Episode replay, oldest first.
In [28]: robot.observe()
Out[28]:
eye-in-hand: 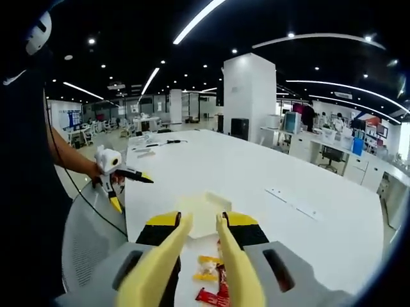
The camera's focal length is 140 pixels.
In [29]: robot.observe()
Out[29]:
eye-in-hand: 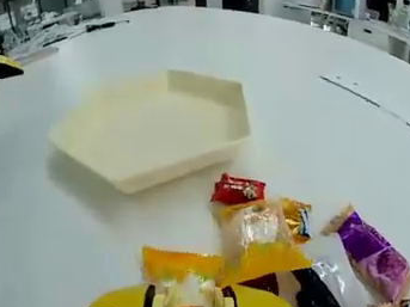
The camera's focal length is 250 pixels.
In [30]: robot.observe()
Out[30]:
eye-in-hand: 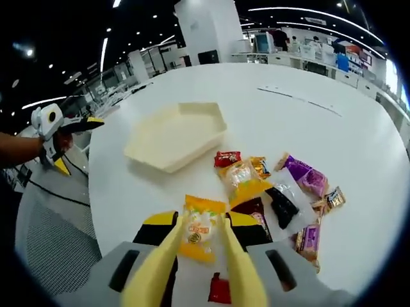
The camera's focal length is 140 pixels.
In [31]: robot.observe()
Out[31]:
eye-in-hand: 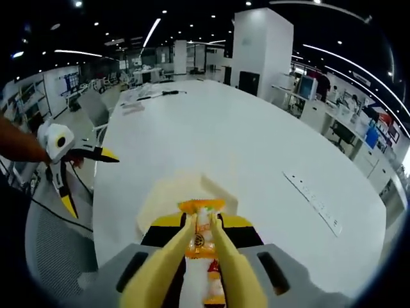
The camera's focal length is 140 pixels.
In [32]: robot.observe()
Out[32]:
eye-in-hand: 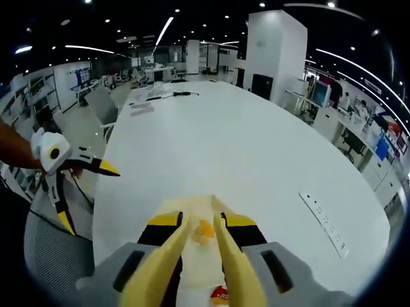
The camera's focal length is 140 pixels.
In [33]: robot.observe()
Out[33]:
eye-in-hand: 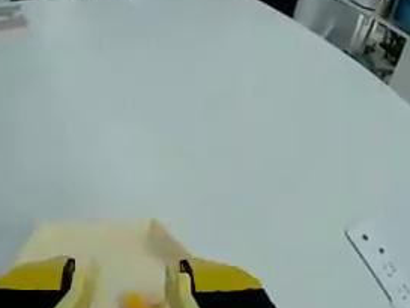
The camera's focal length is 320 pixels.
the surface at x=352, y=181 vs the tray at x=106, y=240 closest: tray at x=106, y=240
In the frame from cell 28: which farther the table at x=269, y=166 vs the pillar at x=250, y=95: pillar
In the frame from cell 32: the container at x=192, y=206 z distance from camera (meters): 0.29
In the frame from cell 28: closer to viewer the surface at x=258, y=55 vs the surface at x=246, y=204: surface at x=246, y=204
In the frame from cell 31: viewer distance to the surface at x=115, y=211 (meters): 0.27
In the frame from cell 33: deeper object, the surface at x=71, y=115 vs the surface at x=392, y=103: surface at x=392, y=103
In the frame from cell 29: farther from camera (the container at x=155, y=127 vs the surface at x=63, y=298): container at x=155, y=127
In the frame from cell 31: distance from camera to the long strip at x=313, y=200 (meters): 0.30
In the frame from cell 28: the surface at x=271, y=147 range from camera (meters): 3.10
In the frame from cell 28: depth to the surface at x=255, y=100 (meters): 2.77
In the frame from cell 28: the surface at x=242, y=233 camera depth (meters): 0.07
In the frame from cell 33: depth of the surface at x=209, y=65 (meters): 0.68
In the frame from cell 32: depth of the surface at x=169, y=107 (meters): 0.78
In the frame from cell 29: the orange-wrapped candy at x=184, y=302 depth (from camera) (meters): 0.11
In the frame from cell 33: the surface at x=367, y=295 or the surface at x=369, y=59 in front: surface at x=367, y=295
